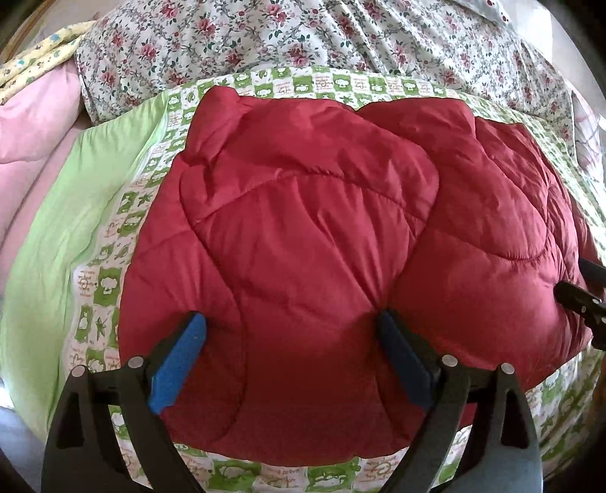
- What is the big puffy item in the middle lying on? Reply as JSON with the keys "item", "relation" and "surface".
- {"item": "red quilted puffy item", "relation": "on", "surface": "green and white patterned cloth"}
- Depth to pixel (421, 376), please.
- 6.2 centimetres
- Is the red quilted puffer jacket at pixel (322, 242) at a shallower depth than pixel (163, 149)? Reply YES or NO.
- YES
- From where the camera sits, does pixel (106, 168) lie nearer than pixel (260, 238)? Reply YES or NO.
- NO
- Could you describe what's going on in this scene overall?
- A large red quilted, padded item lies on a green and white patterned cloth, surrounded by other fabrics in floral, pale green and pink. Black gripper fingers with blue pads reach in from the bottom, and more dark gripper parts show at the right edge.
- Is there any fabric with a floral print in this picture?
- Yes, near the top.
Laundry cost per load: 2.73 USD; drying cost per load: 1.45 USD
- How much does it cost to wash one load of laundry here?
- Washing one load costs 2.73 USD.
